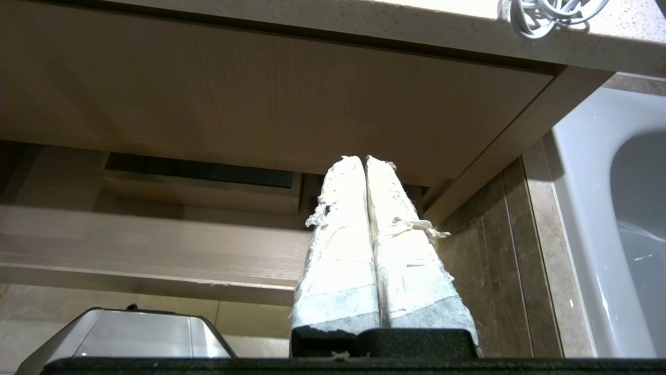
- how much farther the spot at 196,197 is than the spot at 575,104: 28.8 centimetres
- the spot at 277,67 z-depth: 38.0 centimetres
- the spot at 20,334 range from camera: 78.7 centimetres
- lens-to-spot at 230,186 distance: 66.9 centimetres
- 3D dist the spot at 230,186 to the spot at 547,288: 56.7 centimetres
